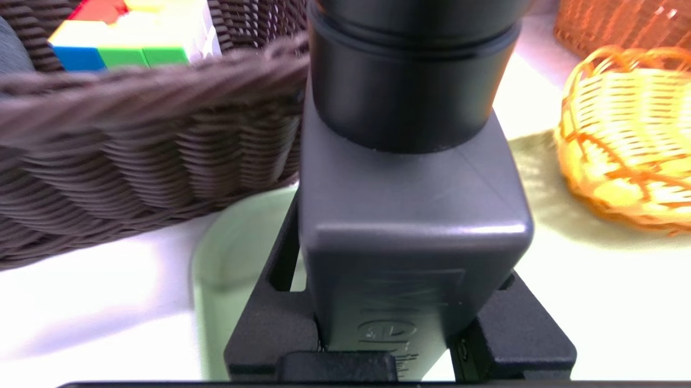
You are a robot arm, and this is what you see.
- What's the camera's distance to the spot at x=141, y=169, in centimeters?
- 11.7 centimeters, roughly.
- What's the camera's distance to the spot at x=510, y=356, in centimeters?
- 6.7 centimeters, roughly.
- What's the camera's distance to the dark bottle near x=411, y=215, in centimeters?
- 5.2 centimeters, roughly.
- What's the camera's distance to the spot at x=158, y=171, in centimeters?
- 12.3 centimeters, roughly.
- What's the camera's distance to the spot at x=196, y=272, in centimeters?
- 14.7 centimeters, roughly.
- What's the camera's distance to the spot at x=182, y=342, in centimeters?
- 14.2 centimeters, roughly.
